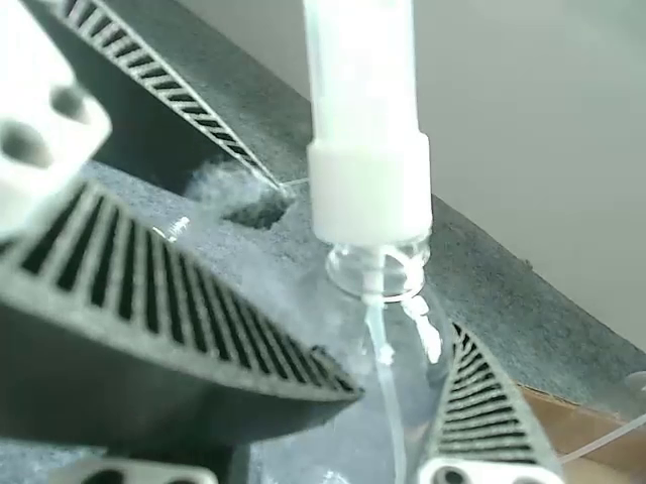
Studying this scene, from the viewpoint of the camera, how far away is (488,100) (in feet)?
1.38

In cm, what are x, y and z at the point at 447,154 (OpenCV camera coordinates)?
(11.4, -8.8, 45.9)

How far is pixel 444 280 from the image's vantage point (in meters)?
0.37

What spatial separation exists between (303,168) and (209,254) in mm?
152

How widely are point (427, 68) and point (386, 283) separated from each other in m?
0.41

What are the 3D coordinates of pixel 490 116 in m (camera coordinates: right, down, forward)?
(0.145, -0.118, 0.425)

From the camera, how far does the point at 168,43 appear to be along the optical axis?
1.528 ft

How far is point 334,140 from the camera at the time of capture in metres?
0.08

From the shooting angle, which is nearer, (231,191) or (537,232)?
(231,191)

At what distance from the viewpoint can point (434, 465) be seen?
0.241 feet

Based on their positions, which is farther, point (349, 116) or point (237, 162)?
point (237, 162)

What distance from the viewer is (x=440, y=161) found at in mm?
465

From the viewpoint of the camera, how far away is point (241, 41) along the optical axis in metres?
0.54

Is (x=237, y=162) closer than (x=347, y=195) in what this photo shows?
No

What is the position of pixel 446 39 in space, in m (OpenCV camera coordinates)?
(0.103, -0.188, 0.422)

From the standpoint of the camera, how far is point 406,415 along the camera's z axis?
0.09 m

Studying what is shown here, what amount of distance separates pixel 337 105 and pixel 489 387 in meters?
0.06

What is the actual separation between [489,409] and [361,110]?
0.198ft

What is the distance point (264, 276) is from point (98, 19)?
21.0cm

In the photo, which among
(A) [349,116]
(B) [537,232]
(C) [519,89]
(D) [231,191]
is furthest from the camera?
(B) [537,232]

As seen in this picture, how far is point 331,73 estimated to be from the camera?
0.242ft

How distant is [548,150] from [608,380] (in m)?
0.20

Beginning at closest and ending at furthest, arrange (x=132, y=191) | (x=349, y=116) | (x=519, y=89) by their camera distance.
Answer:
1. (x=349, y=116)
2. (x=132, y=191)
3. (x=519, y=89)
